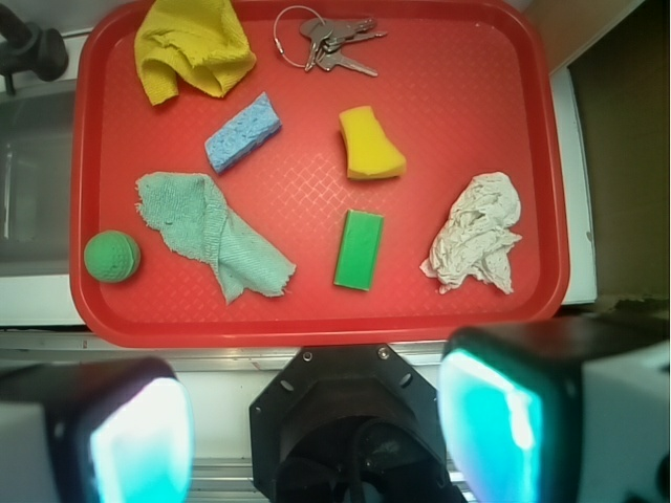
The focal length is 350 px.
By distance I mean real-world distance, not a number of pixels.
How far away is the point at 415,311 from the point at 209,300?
170 millimetres

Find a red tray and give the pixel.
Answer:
(316, 326)

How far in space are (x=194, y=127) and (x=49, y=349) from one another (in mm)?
233

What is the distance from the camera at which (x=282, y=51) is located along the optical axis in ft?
0.96

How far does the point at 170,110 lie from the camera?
29.0 cm

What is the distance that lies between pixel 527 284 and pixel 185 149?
1.024ft

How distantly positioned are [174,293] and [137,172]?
10.8cm

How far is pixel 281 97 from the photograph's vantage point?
292 millimetres

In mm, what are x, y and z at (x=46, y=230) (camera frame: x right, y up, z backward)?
(-242, 24, -292)

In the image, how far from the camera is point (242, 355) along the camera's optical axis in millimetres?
283

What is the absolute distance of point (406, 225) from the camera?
28.8 centimetres

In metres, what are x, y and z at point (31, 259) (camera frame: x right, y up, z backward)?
(-0.257, -0.003, -0.291)

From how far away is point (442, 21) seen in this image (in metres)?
0.30

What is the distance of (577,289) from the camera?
28.8 centimetres

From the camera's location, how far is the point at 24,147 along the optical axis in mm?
294
